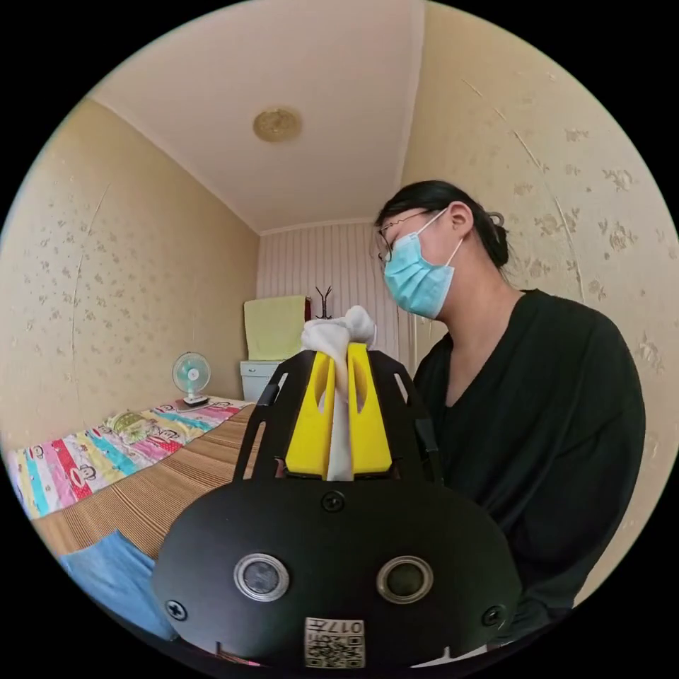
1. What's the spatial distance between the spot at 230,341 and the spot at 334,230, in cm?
They're about 288 centimeters apart.
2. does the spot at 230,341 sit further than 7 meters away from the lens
no
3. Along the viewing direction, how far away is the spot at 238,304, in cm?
About 325 centimeters.
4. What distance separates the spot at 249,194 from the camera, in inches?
The depth is 94 inches.
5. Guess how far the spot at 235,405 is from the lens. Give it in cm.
It's 194 centimeters away.
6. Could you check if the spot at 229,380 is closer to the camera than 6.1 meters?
yes
